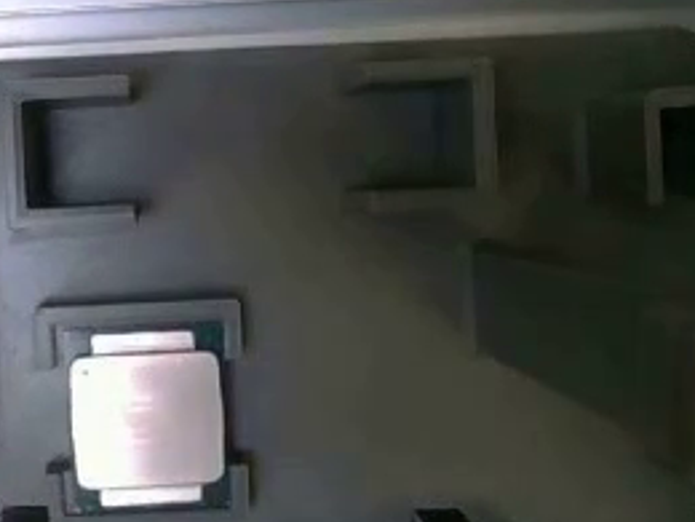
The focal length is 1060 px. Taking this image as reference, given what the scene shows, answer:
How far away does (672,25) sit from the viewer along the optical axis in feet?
1.076

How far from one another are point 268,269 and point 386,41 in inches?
2.90

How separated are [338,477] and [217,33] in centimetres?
13.4

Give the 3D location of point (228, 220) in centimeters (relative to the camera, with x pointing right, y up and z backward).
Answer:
(-3.4, 1.2, -30.1)

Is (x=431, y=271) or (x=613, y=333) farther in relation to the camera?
(x=431, y=271)

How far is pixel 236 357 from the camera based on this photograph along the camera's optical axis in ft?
0.998

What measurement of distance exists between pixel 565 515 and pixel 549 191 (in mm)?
95

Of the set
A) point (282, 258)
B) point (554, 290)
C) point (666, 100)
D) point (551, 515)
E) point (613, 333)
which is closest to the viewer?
point (613, 333)

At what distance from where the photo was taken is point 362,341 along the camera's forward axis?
0.312 metres

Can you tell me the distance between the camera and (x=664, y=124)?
1.003ft

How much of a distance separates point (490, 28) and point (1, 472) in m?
0.192

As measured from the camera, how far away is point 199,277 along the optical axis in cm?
30.1

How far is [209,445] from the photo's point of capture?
0.953ft

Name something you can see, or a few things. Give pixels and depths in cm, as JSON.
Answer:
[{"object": "cpu", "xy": [145, 418], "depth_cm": 28.6}, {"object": "plate", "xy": [367, 327], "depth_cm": 31.2}]

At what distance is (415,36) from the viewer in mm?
313

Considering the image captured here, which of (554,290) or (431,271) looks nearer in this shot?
(554,290)

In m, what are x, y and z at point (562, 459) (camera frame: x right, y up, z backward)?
(0.061, -0.057, -0.327)

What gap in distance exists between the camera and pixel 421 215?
1.019 feet
